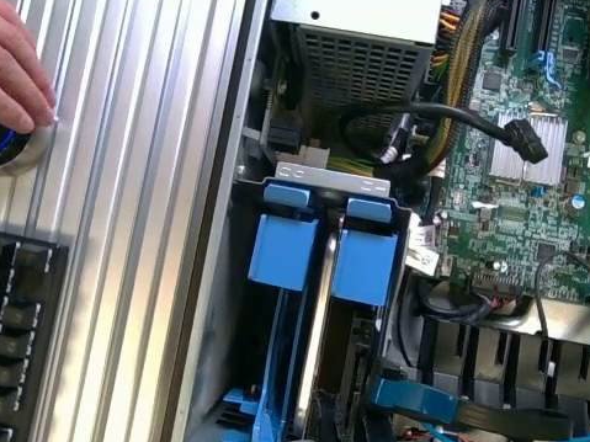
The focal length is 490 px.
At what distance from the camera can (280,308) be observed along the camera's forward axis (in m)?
0.208

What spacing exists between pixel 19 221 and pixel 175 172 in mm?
123

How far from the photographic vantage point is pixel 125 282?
1.171 feet

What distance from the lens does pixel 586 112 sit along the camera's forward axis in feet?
1.035

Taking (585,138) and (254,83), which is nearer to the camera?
(254,83)

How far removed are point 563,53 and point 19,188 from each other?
401 millimetres

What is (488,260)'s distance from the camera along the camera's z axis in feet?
1.027

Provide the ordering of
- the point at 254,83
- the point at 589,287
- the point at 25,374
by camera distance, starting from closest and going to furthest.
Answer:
the point at 254,83 < the point at 589,287 < the point at 25,374

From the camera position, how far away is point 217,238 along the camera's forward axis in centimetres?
17.5

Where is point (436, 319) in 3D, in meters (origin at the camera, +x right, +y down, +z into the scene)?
(0.072, 0.050, 0.243)

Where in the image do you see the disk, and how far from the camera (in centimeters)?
(314, 357), 18.9 centimeters

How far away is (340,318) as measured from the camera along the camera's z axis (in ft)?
0.619

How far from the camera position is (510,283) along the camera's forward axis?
30.6 cm

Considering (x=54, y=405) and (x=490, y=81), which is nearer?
(x=490, y=81)

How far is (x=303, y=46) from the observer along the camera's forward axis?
0.201 metres

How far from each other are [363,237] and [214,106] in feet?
0.719

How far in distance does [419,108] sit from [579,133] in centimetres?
14.8

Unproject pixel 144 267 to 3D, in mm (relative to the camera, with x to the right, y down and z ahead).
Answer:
(-110, 34, 356)
